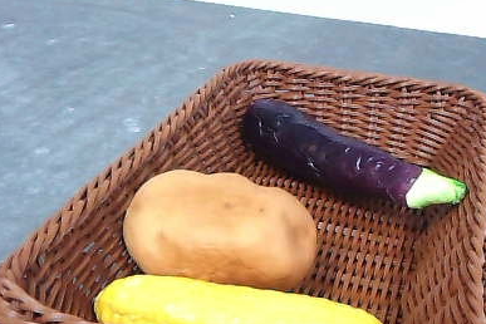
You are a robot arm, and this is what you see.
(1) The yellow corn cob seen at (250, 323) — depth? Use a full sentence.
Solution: The yellow corn cob seen at (250, 323) appears at a camera distance of 22.1 cm.
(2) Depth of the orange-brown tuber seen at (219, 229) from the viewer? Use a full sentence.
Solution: From the viewpoint of this photo, the orange-brown tuber seen at (219, 229) is 24.5 cm away.
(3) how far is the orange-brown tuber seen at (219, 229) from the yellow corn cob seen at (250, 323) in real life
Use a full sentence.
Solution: The 3D distance between the yellow corn cob seen at (250, 323) and the orange-brown tuber seen at (219, 229) comes to 4.7 cm.
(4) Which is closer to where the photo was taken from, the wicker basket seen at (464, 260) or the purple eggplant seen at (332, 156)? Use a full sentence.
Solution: Of the wicker basket seen at (464, 260) and the purple eggplant seen at (332, 156), the camera is closer to the wicker basket.
